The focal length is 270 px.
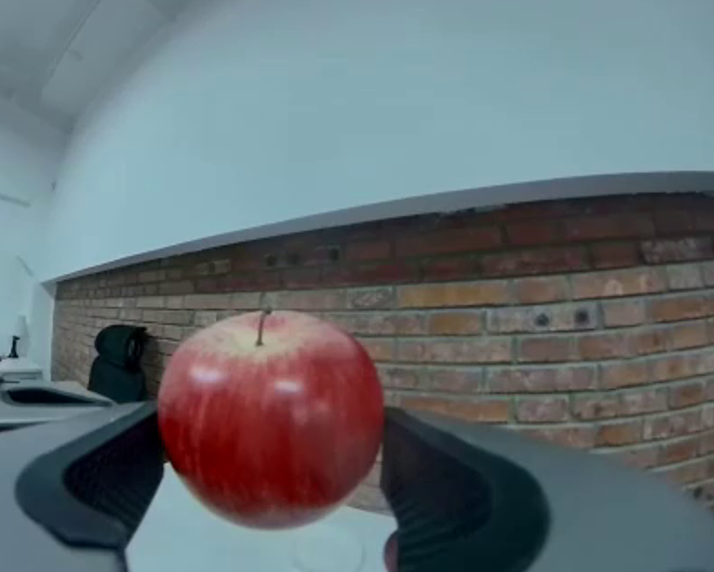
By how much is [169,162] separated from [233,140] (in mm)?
310

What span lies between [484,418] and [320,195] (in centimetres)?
57.2

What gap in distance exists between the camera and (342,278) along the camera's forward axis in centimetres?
67.2

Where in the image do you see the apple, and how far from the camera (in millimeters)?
(271, 416), 58 millimeters

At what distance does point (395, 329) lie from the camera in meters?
0.621

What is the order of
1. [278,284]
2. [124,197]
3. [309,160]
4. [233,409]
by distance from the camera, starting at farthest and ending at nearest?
[124,197] > [278,284] > [309,160] > [233,409]

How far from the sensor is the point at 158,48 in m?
0.960

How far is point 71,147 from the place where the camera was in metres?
1.291

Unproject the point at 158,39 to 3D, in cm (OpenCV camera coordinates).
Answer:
(-106.1, -150.6, 98.9)

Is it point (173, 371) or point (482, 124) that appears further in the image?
point (482, 124)

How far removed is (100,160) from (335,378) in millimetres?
1800

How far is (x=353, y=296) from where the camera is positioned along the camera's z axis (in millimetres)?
659

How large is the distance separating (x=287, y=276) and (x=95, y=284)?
1309mm

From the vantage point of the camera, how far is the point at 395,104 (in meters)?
0.534

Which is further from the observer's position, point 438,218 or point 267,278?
point 267,278

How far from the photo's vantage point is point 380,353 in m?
0.623

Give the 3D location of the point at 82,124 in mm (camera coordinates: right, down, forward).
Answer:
(-2115, -1357, 1282)

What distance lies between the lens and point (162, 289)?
2.869 feet
